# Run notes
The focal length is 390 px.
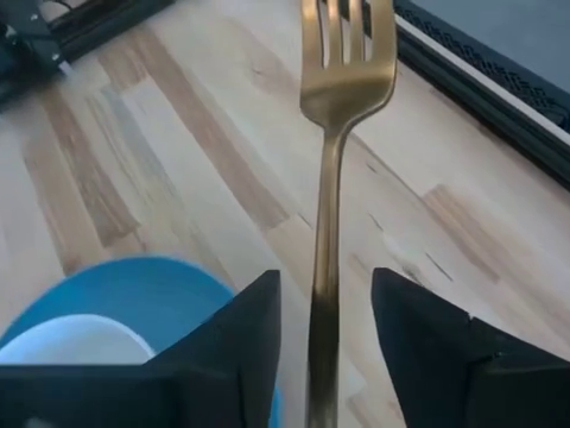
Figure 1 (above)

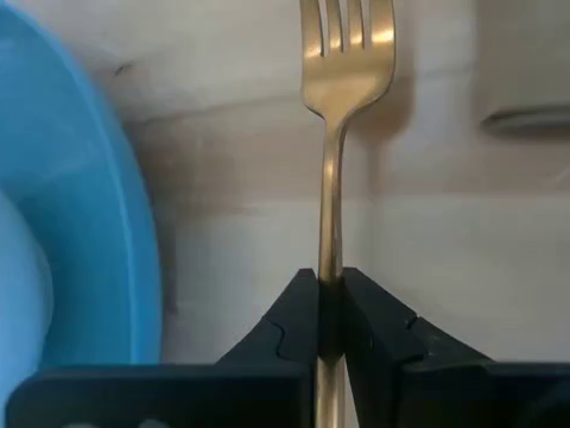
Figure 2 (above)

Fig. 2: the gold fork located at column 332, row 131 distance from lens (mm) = 107
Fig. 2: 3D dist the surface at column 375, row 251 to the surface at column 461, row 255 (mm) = 24
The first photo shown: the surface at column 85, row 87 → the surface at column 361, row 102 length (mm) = 487
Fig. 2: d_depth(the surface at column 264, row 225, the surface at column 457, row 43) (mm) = 30
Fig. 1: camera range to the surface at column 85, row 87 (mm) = 485
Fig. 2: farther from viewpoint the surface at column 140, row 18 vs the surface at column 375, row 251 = surface at column 140, row 18
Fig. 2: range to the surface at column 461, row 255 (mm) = 106
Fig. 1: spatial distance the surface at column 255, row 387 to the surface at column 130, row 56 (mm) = 523
